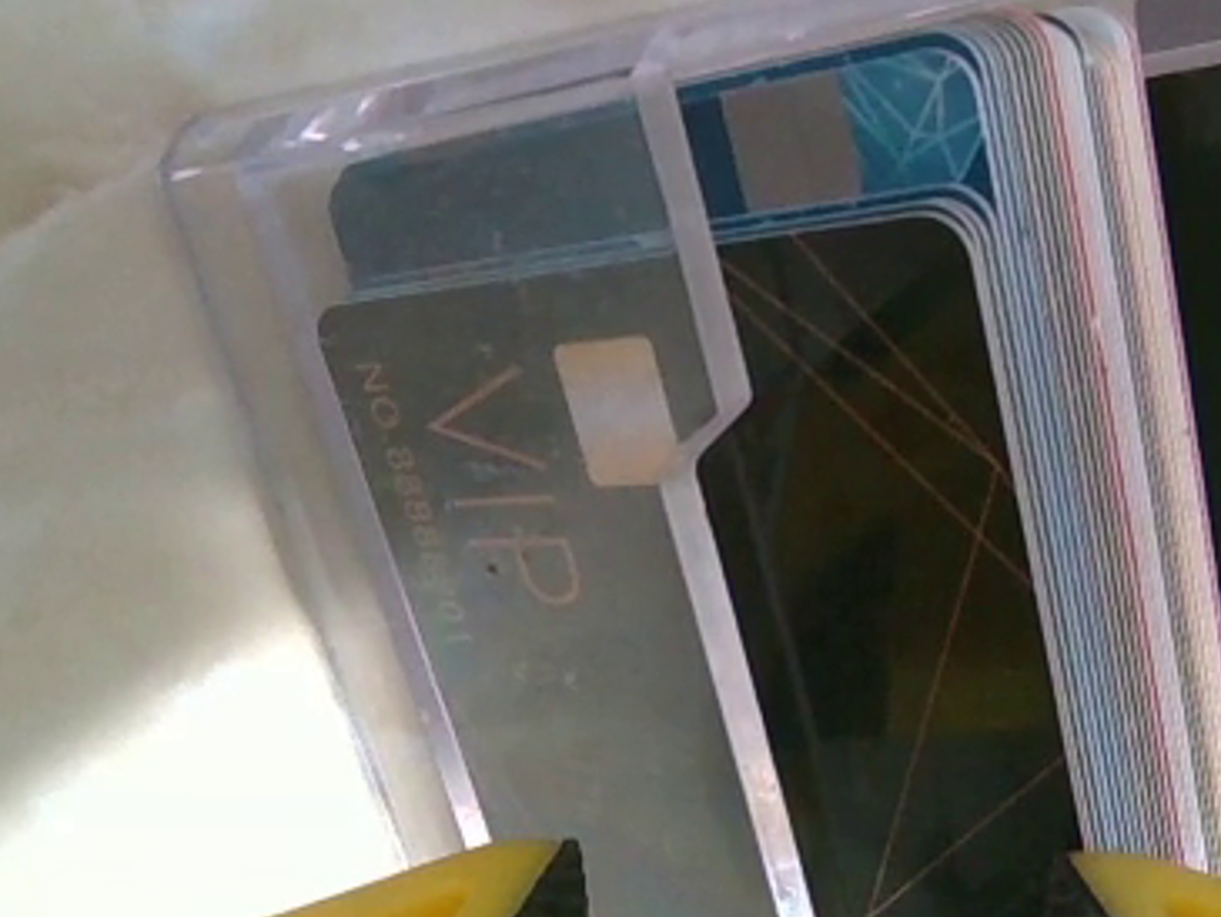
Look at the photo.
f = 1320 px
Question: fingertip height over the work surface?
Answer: The tool tip's height over the work surface is 4.4 cm.

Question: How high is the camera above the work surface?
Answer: The lens's height over the work surface is 11.4 cm.

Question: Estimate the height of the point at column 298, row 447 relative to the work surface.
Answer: Relative to the work surface, the height of the point at column 298, row 447 is 0.0 cm.

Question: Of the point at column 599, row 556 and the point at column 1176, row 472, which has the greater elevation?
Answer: Of the point at column 599, row 556 and the point at column 1176, row 472, the point at column 1176, row 472 is higher.

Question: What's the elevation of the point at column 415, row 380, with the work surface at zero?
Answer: The point at column 415, row 380 is 1.5 cm above the work surface.

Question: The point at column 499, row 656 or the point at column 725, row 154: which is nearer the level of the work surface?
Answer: The one that's lower is the point at column 499, row 656.

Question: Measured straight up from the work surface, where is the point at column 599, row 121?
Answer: The point at column 599, row 121 is 3.7 cm above the work surface.

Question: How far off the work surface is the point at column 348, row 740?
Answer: Relative to the work surface, the height of the point at column 348, row 740 is 0.0 cm.

